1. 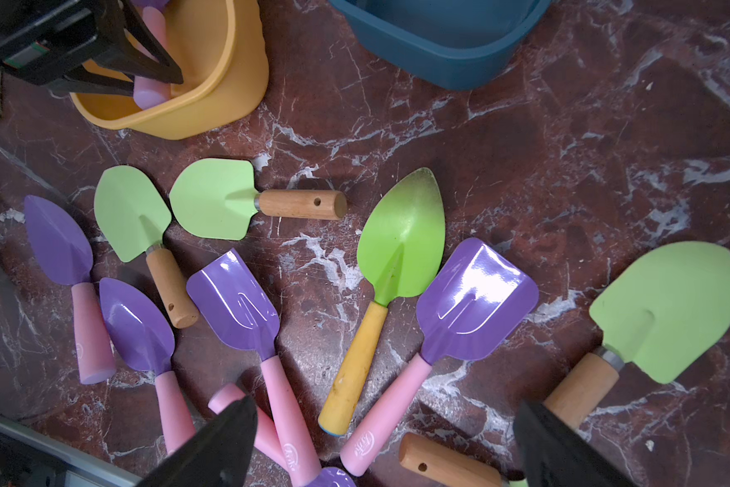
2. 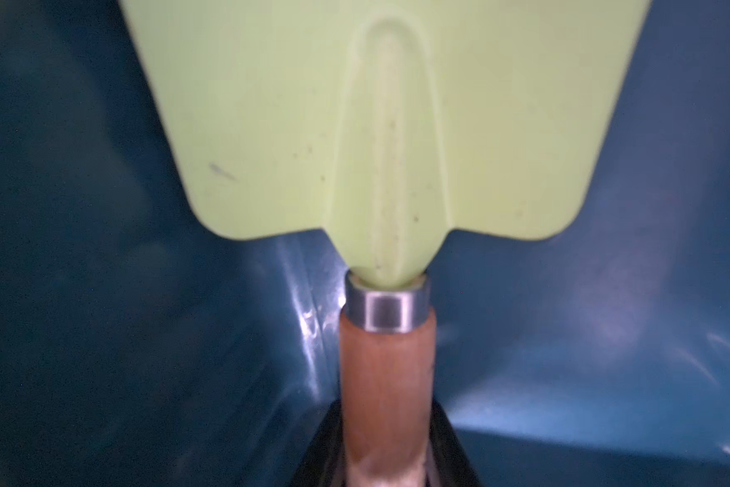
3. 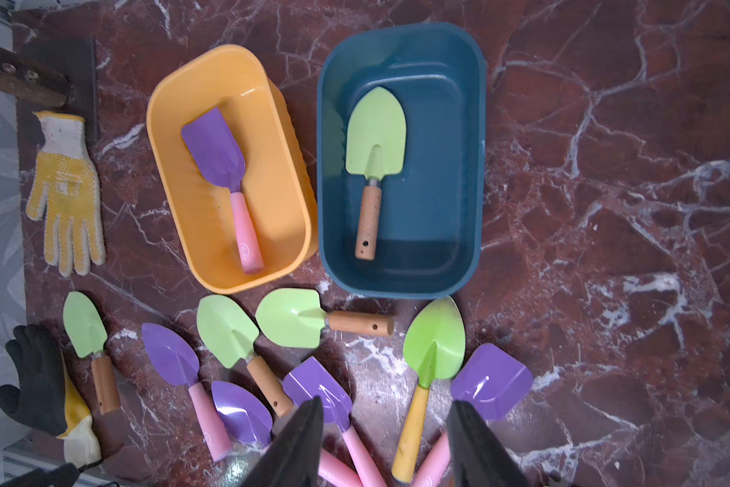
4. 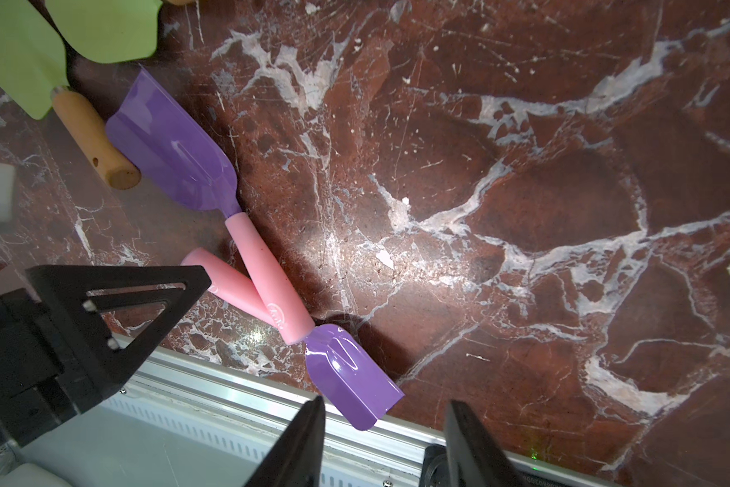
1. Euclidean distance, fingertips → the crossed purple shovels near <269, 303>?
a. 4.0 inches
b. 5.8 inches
b
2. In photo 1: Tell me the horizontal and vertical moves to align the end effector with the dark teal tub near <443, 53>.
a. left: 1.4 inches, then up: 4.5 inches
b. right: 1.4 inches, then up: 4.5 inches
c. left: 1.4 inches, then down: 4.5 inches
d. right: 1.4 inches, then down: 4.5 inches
b
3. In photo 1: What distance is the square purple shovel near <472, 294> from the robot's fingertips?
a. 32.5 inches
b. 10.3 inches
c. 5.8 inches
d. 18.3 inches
c
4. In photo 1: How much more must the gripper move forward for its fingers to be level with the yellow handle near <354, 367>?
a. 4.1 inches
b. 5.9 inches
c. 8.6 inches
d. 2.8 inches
a
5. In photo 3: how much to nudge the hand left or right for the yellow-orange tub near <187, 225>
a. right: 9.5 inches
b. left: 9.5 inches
b
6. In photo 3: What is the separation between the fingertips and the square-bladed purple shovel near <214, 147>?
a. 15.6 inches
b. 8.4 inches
a
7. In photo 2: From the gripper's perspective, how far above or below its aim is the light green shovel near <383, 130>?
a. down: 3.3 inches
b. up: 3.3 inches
b
